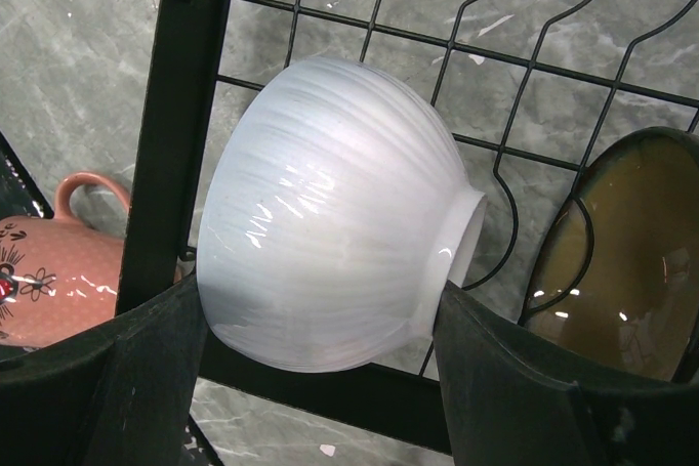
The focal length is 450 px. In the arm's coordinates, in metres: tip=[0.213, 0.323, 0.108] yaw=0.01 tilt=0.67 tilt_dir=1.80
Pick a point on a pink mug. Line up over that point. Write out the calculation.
Pink mug: at (37, 290)
Where the gripper would land: (319, 287)
Offset right in the picture ≈ -0.146 m
Offset up in the picture ≈ -0.023 m
Picture right, in the arm's axes = (cos(yaw), sin(yaw)) = (cos(0.01), sin(0.01)) = (1.000, 0.010)
Picture up, in the arm's axes = (-sin(yaw), cos(yaw)) = (-0.010, 1.000)
Move = offset right × picture right + offset up × picture up = -0.146 × (1.000, 0.010) + (-0.023) × (-0.010, 1.000) = (-0.146, -0.024) m
Goal = tip + move = (0.213, 0.323) + (-0.146, -0.024) = (0.067, 0.299) m
Length of the move = √((-0.146)² + (-0.024)²) = 0.148 m
Lined up before moving (within 0.02 m)? 0.148 ≥ 0.02, so no
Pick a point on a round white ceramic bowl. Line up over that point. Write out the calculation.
Round white ceramic bowl: at (339, 228)
Where the gripper would land: (319, 287)
Offset right in the picture ≈ 0.011 m
Offset up in the picture ≈ 0.026 m
Picture right, in the arm's axes = (cos(yaw), sin(yaw)) = (cos(0.01), sin(0.01)) = (1.000, 0.010)
Picture up, in the arm's axes = (-sin(yaw), cos(yaw)) = (-0.010, 1.000)
Move = offset right × picture right + offset up × picture up = 0.011 × (1.000, 0.010) + 0.026 × (-0.010, 1.000) = (0.011, 0.026) m
Goal = tip + move = (0.213, 0.323) + (0.011, 0.026) = (0.224, 0.349) m
Length of the move = √(0.011² + 0.026²) = 0.028 m
Lined up before moving (within 0.02 m)? 0.028 ≥ 0.02, so no
